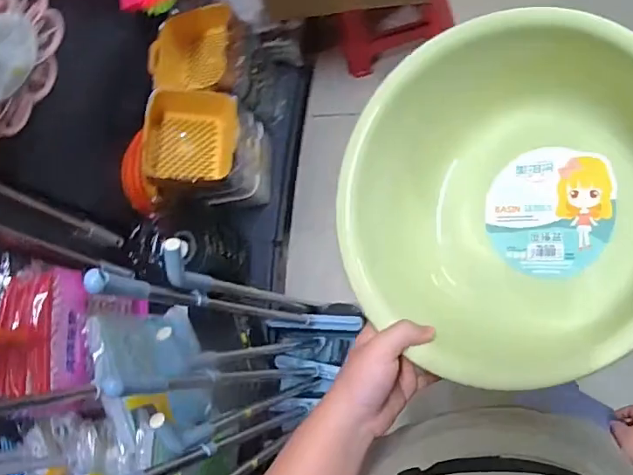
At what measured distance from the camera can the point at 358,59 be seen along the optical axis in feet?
5.25

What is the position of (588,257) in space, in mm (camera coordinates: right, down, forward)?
(257, 17, 468)

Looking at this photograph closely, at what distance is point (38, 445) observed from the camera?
0.93 m

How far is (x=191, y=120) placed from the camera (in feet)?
4.55

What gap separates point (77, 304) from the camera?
90.1 cm

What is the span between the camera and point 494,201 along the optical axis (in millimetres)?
550

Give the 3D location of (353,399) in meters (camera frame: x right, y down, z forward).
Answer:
(0.027, 0.132, 0.432)

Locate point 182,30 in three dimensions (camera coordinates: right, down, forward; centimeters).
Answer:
(-38.0, -52.3, 130.4)

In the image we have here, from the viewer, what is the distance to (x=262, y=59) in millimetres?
1463

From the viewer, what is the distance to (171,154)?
1375mm

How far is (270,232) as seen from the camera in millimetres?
1530

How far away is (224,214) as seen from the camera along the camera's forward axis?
1390 millimetres
